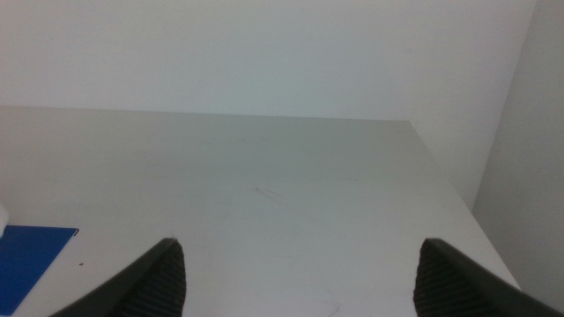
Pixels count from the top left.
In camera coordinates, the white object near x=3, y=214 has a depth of 39.6 cm.
